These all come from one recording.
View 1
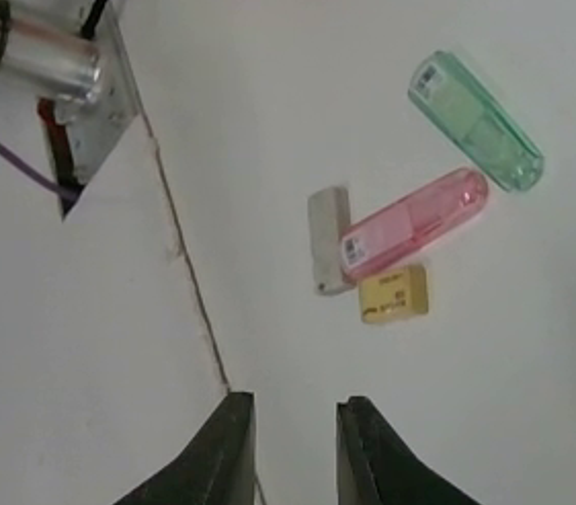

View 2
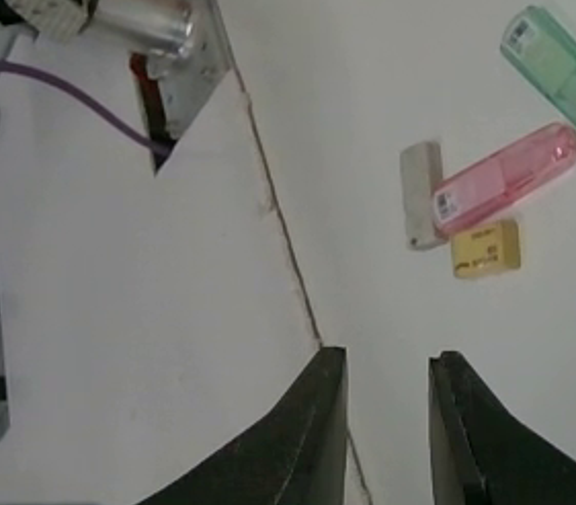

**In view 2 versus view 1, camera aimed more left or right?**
Left.

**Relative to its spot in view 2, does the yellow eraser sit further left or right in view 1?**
Left.

